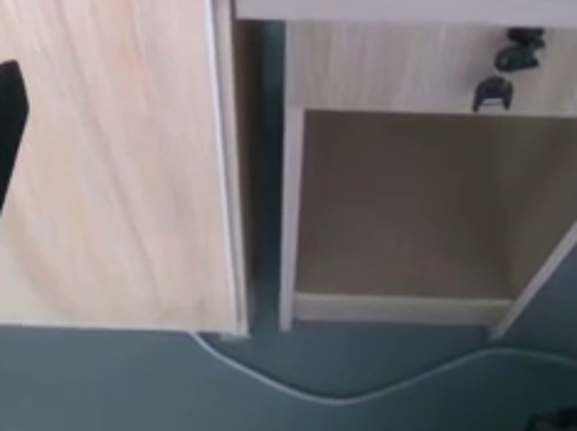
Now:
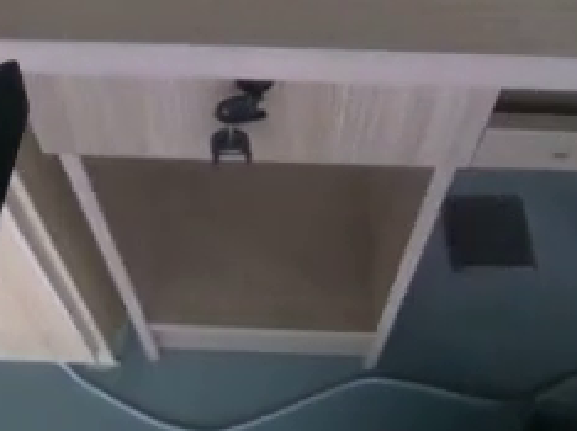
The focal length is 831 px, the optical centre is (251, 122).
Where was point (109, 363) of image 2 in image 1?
[243, 333]
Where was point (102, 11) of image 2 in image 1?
out of view
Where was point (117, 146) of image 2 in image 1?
[360, 99]
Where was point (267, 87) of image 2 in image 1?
[539, 35]
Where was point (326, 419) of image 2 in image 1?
[459, 387]
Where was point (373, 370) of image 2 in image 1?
[500, 340]
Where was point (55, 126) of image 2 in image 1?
[309, 80]
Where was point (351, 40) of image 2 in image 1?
out of view
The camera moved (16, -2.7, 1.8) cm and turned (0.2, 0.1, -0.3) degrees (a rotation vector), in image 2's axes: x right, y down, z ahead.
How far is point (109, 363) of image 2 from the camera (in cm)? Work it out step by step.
Match in image 1: (243, 333)
Lens distortion: small
Corrected for the turn = (243, 333) rotated by (-0.2, -0.1, 0.3) degrees = (240, 336)
Parallax in x = 240 − 109 = 131 px
Pixels from centre = 240 − 251 = -11 px
Depth = (focal length × move right − pixels from centre × move ahead) ÷ parallax = (831 × 16 − (-11) × 1.8) ÷ 131 = (13296 − (-19.8)) ÷ 131 = 13315.8 ÷ 131 = 101.6 cm
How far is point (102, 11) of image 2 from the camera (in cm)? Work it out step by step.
Match in image 1: out of view, so can't triangulate
Estimated depth ≈ 43.6 cm
